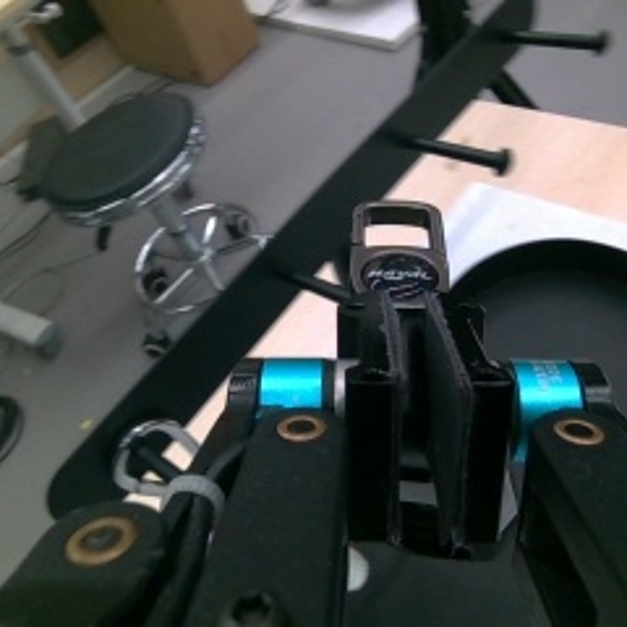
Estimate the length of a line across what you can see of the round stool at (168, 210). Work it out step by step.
Real span ≈ 35.7 cm
Edges: (90, 120), (212, 260)
Span in pixels = √((212 - 90)² + (260 - 120)²) = 186 px
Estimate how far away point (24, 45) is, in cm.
144.0
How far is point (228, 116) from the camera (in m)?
1.80
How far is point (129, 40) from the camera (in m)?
2.03
